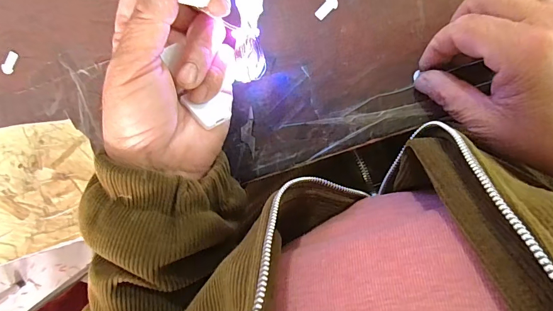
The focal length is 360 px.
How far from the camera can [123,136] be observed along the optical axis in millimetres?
188

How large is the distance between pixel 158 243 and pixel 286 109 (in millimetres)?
127

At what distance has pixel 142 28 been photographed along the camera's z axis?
175 mm

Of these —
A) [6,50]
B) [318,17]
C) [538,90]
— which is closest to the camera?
[538,90]

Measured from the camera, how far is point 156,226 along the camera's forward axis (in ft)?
0.630

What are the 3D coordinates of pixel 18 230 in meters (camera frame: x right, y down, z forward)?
(-0.207, 0.060, 0.288)

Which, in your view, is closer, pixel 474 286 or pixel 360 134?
pixel 474 286

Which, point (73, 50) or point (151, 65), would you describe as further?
point (73, 50)

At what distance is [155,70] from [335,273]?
0.447 feet

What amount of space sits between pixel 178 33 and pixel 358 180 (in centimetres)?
17.8

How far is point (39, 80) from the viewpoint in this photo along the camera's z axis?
0.278 meters

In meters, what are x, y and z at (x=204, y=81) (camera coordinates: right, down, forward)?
(-0.041, -0.042, 0.206)

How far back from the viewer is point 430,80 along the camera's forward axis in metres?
0.231

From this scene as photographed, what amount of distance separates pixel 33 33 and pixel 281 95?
19.8 cm

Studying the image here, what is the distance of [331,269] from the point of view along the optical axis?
0.178m

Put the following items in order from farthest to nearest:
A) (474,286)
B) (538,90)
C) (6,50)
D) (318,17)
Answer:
1. (6,50)
2. (318,17)
3. (538,90)
4. (474,286)

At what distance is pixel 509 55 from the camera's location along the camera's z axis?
17.7cm

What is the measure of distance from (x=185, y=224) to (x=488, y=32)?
189mm

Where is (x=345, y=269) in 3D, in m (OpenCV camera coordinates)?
(0.034, 0.056, 0.174)

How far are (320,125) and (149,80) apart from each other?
0.124 metres

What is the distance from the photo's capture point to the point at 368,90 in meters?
0.253

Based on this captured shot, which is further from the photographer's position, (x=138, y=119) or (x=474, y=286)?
(x=138, y=119)

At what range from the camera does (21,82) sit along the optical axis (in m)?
0.281
